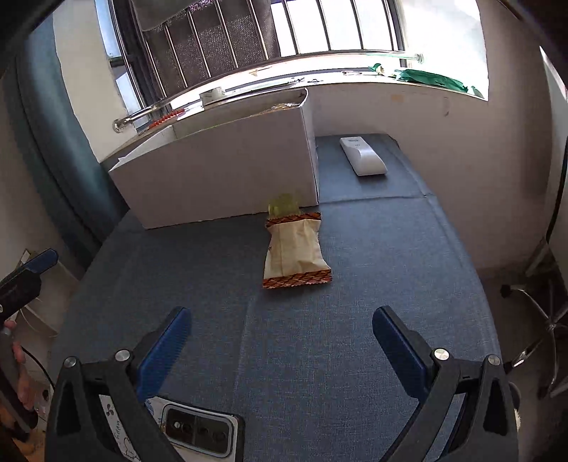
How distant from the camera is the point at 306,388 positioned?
12.6 centimetres

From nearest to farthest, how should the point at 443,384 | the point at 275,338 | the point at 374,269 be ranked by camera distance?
the point at 443,384, the point at 275,338, the point at 374,269

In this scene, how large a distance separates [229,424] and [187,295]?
0.442 ft

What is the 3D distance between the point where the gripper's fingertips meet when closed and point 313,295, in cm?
5.5

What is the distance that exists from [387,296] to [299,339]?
0.078 metres

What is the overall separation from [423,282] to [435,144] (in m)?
0.436

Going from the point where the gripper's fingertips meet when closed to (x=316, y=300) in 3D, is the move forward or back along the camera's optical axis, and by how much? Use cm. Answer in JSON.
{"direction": "forward", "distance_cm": 4.5}

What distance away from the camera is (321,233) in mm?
225

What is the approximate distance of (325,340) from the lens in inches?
5.85

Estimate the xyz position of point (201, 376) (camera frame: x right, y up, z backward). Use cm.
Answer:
(-6.2, -10.4, -14.5)

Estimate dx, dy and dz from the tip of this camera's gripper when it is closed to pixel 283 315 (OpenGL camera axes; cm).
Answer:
(0.2, -2.0, -4.1)

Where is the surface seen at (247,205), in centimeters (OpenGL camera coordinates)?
(-4.0, 4.9, -26.6)

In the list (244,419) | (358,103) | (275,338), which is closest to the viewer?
(244,419)

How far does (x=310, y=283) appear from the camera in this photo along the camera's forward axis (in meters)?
0.179

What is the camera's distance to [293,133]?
7.64 inches

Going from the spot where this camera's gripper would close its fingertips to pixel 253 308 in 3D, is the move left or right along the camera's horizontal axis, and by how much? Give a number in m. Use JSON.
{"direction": "left", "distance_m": 0.023}

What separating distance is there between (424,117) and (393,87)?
9.9cm

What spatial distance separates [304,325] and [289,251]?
67mm

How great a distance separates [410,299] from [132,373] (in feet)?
0.608

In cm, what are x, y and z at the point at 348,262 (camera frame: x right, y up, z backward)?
(6.3, -1.5, -19.2)

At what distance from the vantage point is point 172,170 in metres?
0.231

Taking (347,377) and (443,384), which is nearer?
(443,384)

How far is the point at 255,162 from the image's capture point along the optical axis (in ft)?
0.724

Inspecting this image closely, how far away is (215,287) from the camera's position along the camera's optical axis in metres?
0.206

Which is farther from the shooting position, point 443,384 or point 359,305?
point 359,305

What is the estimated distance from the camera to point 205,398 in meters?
0.131

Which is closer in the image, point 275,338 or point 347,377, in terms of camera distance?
point 347,377
